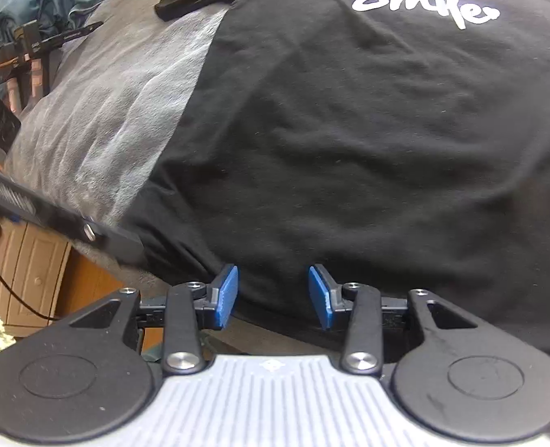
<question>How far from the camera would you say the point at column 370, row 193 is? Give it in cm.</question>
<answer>It's roughly 19.6 centimeters from the lens.</answer>
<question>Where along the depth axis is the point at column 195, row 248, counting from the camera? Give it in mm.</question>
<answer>Close to 229 millimeters.</answer>
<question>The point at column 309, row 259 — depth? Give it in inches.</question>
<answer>Depth: 7.9 inches.</answer>
